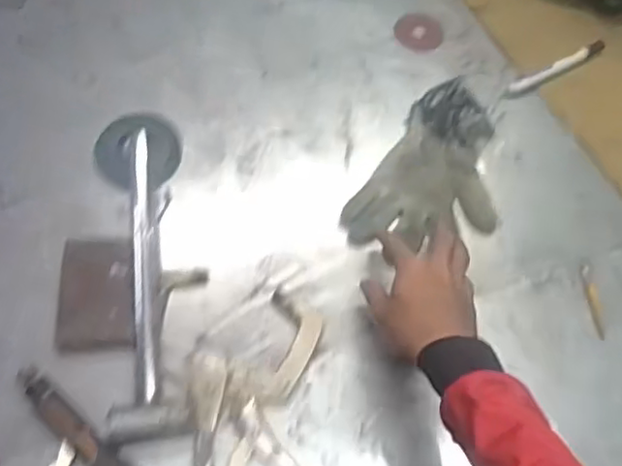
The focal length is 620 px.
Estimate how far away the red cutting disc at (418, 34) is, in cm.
80.6
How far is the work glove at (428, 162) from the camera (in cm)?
68.3
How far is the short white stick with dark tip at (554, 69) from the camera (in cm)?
76.7
